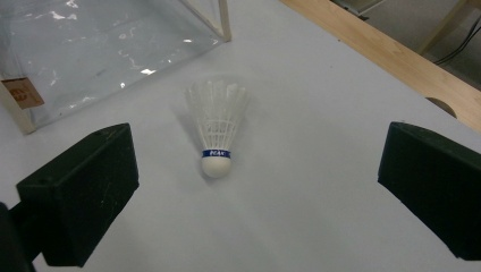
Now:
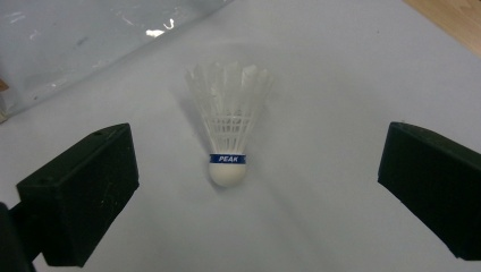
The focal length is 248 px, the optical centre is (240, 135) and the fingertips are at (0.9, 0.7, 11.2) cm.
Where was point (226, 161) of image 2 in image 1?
[215, 154]
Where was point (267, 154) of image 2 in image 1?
[248, 155]
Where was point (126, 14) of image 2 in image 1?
[136, 53]
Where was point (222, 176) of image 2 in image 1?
[212, 167]
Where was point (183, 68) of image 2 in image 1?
[181, 92]
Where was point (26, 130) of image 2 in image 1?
[51, 139]
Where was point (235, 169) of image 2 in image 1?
[223, 161]
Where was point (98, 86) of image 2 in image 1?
[112, 105]
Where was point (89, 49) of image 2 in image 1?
[105, 78]
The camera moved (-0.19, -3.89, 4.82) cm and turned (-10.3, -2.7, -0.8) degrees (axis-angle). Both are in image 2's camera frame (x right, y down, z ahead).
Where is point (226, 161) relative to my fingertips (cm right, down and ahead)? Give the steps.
Same point in image 1: (215, 154)
Lens distortion: small
With the camera's turn undone = (215, 154) rotated by (10.3, 2.7, 0.8) degrees = (227, 109)
Shift in y = 109 − 161 = -52 px
Pixels from centre = 109 − 135 = -26 px
Depth = (focal length × move down − pixels from centre × move ahead) ÷ shift = (248 × (-3.89) − (-26) × 4.82) ÷ (-52) = (-964.72 − (-125.32)) ÷ (-52) = -839.4 ÷ (-52) = 16.1 cm
Right of the camera = (x − centre x) × depth ÷ focal length = (226 − 240) × 16.1 ÷ 248 = -0.9 cm
Down from the camera = (y − centre y) × depth ÷ focal length = (161 − 135) × 16.1 ÷ 248 = 1.7 cm
Offset = (right, down, depth) − fingertips = (-0.9, 1.7, 16.1) − (0.9, 0.7, 11.2) = (-1.8, 1.0, 4.9) cm
Between the fingers? no
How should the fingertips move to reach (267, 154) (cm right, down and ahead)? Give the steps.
Same point in image 1: (248, 155)
Lens distortion: small
With the camera's turn undone = (248, 155) rotated by (10.3, 2.7, 0.8) degrees = (260, 110)
Shift in y = 110 − 154 = -44 px
Pixels from centre = 110 − 135 = -25 px
Depth = (focal length × move down − pixels from centre × move ahead) ÷ shift = (248 × (-3.89) − (-25) × 4.82) ÷ (-44) = (-964.72 − (-120.5)) ÷ (-44) = -844.22 ÷ (-44) = 19.2 cm
Right of the camera = (x − centre x) × depth ÷ focal length = (267 − 240) × 19.2 ÷ 248 = 2.1 cm
Down from the camera = (y − centre y) × depth ÷ focal length = (154 − 135) × 19.2 ÷ 248 = 1.5 cm
Offset = (right, down, depth) − fingertips = (2.1, 1.5, 19.2) − (0.9, 0.7, 11.2) = (1.2, 0.8, 8.0) cm
Between the fingers? no
